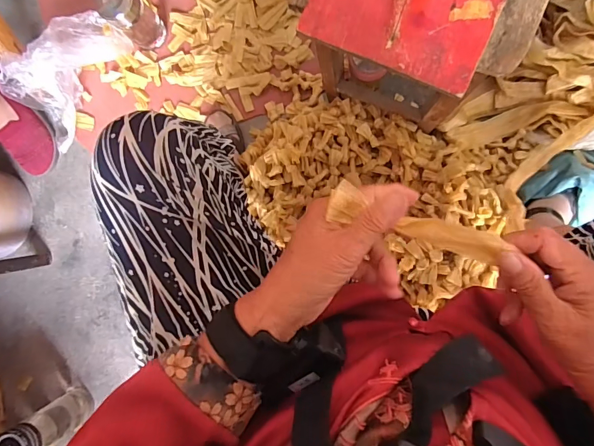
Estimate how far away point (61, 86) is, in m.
0.726
